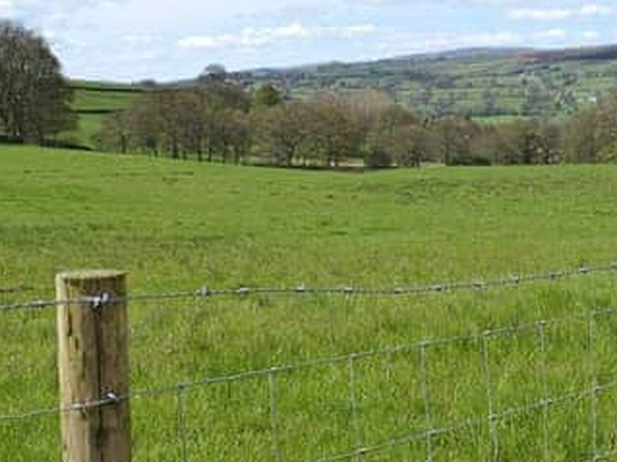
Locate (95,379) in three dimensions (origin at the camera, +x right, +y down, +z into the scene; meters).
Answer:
(-0.64, 0.45, 3.28)

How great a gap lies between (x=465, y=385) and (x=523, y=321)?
2.46 meters

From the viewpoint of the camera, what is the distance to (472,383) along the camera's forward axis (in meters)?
8.65

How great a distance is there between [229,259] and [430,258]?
3978 millimetres

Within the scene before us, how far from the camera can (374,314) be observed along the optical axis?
37.1 ft

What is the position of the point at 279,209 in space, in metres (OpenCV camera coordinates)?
(-1.05, -0.78, 38.75)

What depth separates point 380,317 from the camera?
11.1 meters

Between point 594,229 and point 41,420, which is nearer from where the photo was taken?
point 41,420

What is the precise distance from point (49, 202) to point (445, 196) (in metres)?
17.3

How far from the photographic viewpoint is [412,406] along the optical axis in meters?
8.09

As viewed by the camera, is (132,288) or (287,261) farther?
(287,261)

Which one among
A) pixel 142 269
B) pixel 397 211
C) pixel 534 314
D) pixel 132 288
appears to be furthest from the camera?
pixel 397 211

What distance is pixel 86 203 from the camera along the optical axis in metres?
38.1

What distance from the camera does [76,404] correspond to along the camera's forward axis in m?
3.26

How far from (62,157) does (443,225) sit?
3513 cm

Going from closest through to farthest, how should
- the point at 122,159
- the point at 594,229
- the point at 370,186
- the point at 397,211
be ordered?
the point at 594,229, the point at 397,211, the point at 370,186, the point at 122,159

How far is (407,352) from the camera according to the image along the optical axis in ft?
31.5

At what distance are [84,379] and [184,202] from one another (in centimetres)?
3797

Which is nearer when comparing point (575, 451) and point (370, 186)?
point (575, 451)

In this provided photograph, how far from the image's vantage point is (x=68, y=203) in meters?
37.7

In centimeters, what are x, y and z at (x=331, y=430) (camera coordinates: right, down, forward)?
(16, 139, 755)

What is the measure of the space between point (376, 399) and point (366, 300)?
3.92m

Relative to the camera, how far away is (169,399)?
26.9ft
